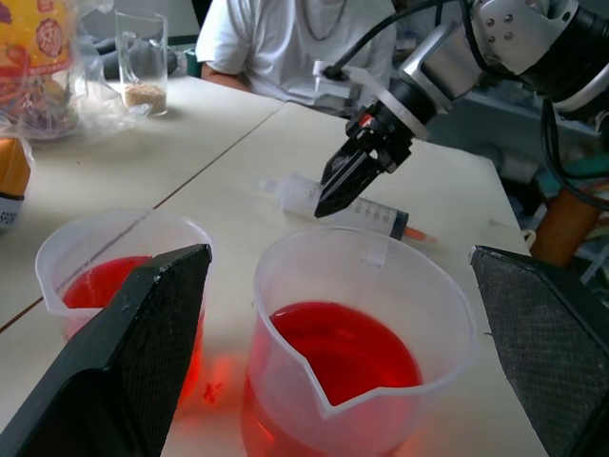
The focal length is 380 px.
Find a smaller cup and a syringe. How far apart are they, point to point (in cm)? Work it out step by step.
Smaller cup: pixel (140, 30), depth ≈ 47.1 cm
Syringe: pixel (297, 192), depth ≈ 36.0 cm
Gap in the image plane ≈ 29.6 cm
Depth gap = 47.1 − 36.0 = 11.1 cm
Straight-line distance = √(gap in the image plane² + depth gap²) = √(29.6² + 11.1²) = 31.6 cm
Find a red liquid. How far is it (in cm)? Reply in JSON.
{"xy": [93, 289], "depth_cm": 18.9}
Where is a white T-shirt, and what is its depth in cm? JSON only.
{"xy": [259, 40], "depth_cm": 88.7}
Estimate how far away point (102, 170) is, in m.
0.382
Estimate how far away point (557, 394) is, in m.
0.066
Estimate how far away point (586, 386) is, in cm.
6.0
